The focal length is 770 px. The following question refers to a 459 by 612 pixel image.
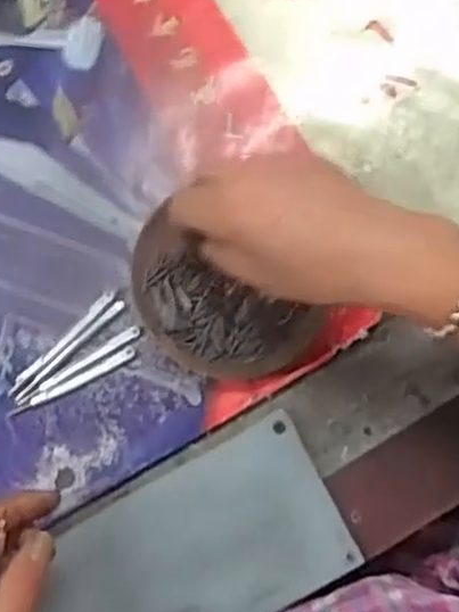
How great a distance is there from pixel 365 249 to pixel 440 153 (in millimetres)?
139

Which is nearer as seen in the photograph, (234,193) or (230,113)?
(234,193)

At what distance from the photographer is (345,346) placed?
46.5 cm

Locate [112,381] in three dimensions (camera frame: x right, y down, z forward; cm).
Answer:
(-7.1, 4.5, 47.1)

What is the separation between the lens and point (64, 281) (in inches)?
18.79

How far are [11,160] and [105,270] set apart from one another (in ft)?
0.315

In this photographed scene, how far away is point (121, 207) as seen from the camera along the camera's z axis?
0.478 m

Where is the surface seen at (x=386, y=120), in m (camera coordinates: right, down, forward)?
(0.098, -0.117, 0.477)

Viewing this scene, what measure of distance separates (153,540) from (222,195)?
21.1 centimetres

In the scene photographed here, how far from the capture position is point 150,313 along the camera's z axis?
1.506ft

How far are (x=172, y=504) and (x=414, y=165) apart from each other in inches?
9.84

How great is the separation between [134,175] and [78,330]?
102 mm

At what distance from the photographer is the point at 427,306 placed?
14.27 inches

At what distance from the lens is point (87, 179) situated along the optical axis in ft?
1.578

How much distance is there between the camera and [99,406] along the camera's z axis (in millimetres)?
469

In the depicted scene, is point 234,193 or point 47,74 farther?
point 47,74

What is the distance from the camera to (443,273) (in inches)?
14.22

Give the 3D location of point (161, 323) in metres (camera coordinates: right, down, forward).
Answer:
(-0.041, 0.010, 0.459)

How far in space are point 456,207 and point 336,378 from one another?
0.414 ft

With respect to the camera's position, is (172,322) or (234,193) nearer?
(234,193)

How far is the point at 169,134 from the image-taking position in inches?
18.77
